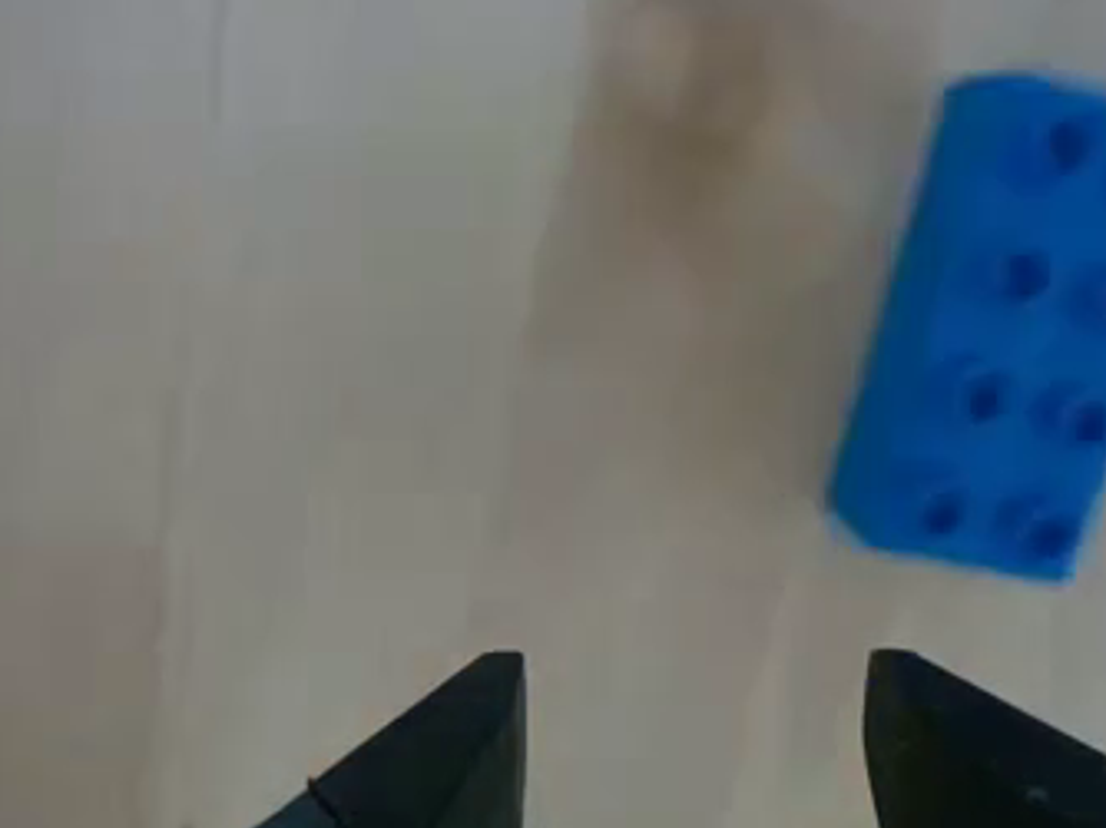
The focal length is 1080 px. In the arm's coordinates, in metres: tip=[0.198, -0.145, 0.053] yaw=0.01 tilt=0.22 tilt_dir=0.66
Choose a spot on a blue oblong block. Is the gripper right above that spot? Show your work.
Blue oblong block: at (1034, 329)
Where the gripper would land: (578, 557)
Offset right in the picture: about 0.057 m
Offset up in the picture: about 0.035 m
Picture right, in the arm's axes = (cos(yaw), sin(yaw)) = (cos(0.01), sin(0.01)) = (1.000, 0.010)
Picture up, in the arm's axes = (-sin(yaw), cos(yaw)) = (-0.010, 1.000)
Move = offset right * picture right + offset up * picture up = 0.057 * (1.000, 0.010) + 0.035 * (-0.010, 1.000) = (0.057, 0.036) m
Goal = tip + move = (0.198, -0.145) + (0.057, 0.036) = (0.255, -0.109) m
Length of the move = sqrt(0.057^2 + 0.036^2) = 0.067 m
Lined up (within 0.02 m)? 0.067 >= 0.02, so no
